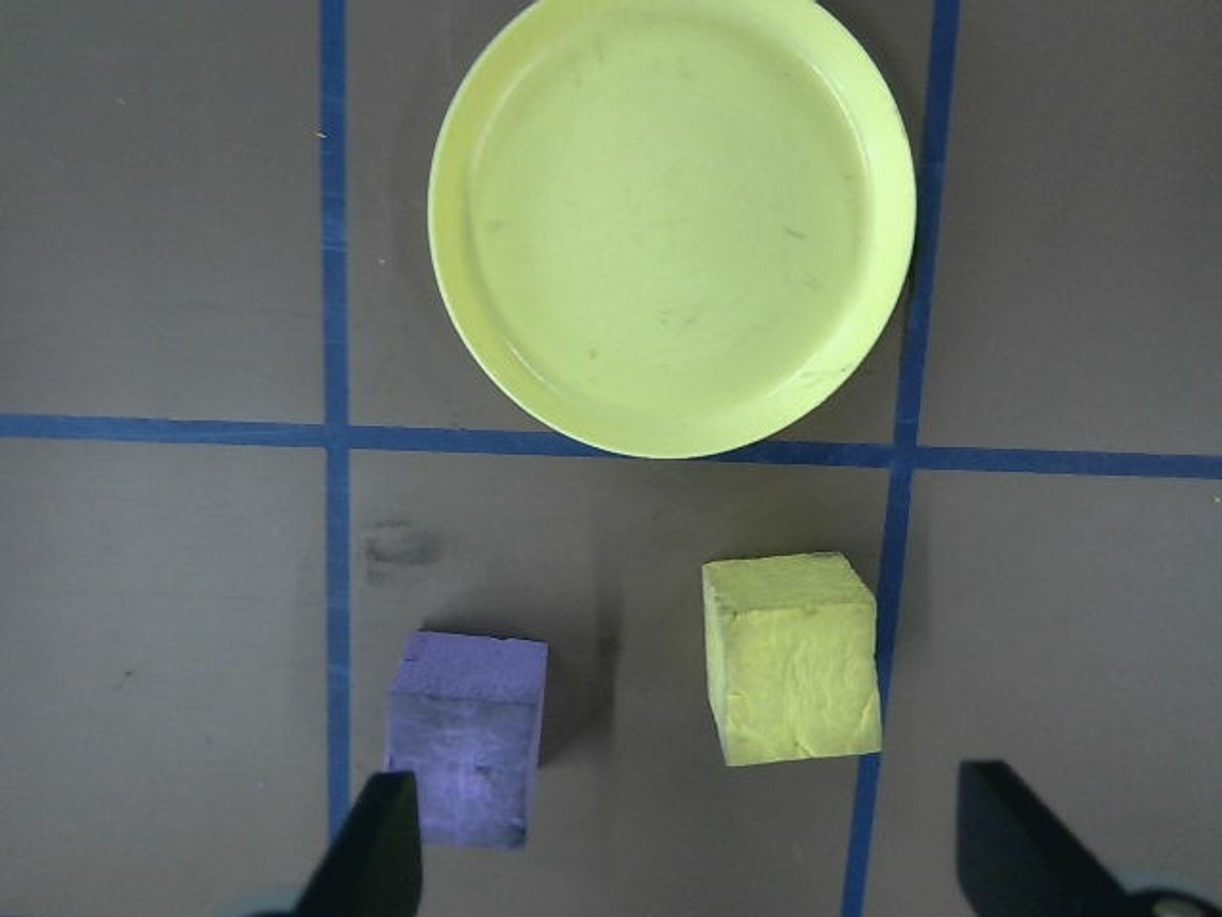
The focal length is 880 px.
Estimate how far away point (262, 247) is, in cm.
35.8
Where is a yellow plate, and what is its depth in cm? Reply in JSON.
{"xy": [671, 220], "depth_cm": 35.5}
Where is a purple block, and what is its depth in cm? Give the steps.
Pixel: (464, 736)
Opposite edges: (453, 844), (471, 635)
Size in pixels = √((471 - 453)² + (844 - 635)²) = 210 px
Actual size ≈ 8.3 cm
Distance from the camera = focal length × actual size / size in pixels = 880 × 8.3 / 210 = 34.8 cm
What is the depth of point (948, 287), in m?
0.363
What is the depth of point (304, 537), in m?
0.380
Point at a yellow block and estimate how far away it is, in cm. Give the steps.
Pixel: (793, 656)
Opposite edges: (785, 556), (798, 758)
Size in pixels = √((798 - 785)² + (758 - 556)²) = 202 px
Actual size ≈ 8.1 cm
Distance from the camera = focal length × actual size / size in pixels = 880 × 8.1 / 202 = 35.3 cm
